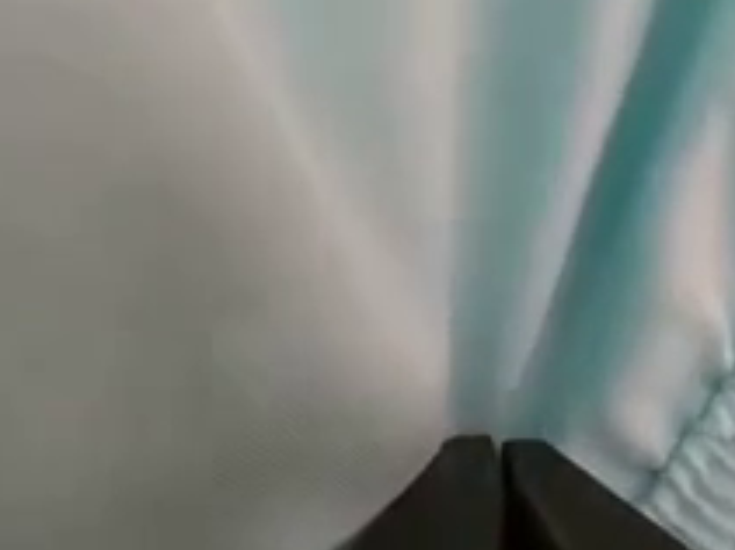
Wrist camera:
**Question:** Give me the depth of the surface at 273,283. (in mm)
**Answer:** 110 mm.

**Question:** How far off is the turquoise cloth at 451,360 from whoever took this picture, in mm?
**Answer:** 126 mm.

